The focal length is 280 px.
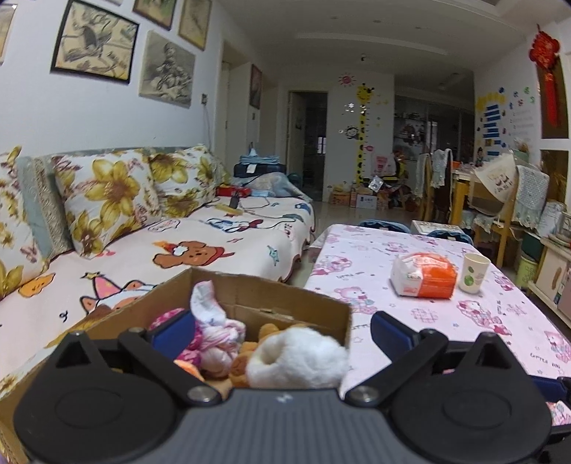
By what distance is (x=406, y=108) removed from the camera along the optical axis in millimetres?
4350

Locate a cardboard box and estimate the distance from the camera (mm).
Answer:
[286, 303], 311 mm

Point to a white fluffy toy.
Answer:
[296, 358]

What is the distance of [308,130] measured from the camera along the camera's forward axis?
4.800m

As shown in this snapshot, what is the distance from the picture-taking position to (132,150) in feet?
3.470

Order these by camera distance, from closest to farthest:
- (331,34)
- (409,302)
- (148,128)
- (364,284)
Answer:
(409,302)
(364,284)
(148,128)
(331,34)

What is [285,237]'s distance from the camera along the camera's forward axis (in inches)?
47.44

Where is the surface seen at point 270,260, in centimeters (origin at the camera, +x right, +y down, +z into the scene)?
(-5.4, 10.0, 95.6)

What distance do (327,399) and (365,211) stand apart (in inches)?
155.27

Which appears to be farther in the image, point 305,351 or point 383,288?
point 383,288

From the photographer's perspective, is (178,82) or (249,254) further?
(178,82)

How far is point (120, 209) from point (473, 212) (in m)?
2.406

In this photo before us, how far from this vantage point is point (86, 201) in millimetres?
758

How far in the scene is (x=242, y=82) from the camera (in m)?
2.845

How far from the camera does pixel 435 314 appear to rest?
1.428 ft

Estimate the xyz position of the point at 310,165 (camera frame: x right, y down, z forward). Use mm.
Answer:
(456, -1214, 4935)

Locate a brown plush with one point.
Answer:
(244, 358)

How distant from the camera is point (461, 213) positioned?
1921 mm

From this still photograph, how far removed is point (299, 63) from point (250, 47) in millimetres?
1224

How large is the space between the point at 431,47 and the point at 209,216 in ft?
10.418
